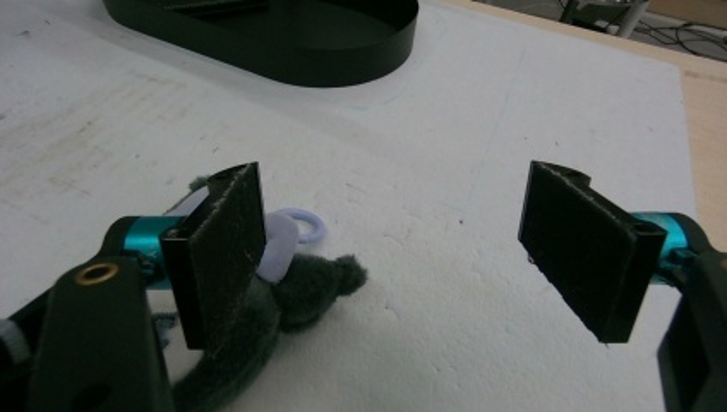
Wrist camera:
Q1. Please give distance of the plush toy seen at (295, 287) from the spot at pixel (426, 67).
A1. 22.3cm.

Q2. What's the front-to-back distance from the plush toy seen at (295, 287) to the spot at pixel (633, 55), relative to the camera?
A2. 19.0cm.

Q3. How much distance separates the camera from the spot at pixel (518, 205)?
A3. 20.7cm.

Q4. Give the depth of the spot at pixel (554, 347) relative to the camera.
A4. 15.7cm.

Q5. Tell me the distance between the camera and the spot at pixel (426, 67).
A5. 29.4cm.

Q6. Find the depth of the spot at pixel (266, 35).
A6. 31.3cm.

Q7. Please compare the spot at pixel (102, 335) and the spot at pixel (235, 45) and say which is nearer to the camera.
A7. The spot at pixel (102, 335).

